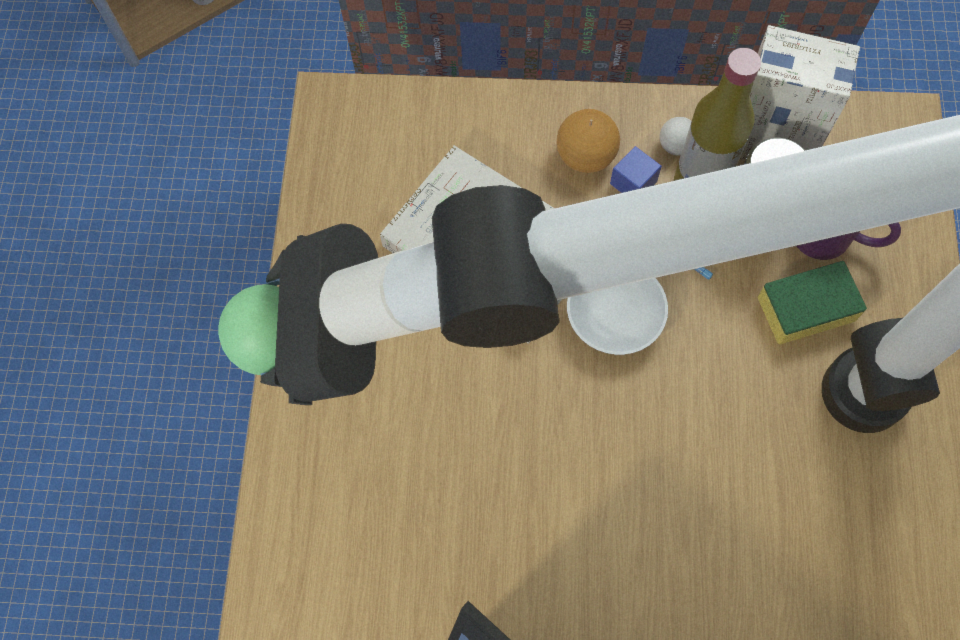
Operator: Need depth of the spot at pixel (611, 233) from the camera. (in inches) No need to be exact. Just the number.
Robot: 22
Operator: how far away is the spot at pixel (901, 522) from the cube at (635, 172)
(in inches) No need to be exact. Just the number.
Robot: 18
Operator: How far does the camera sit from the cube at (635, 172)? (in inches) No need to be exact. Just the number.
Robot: 45
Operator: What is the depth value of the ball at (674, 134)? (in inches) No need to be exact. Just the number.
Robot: 45
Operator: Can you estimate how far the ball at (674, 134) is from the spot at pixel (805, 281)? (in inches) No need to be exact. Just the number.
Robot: 9
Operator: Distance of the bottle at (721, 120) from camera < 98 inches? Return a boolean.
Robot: True
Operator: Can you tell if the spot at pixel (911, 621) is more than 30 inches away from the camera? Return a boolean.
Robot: True
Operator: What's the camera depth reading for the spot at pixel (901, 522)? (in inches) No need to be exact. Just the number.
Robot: 40
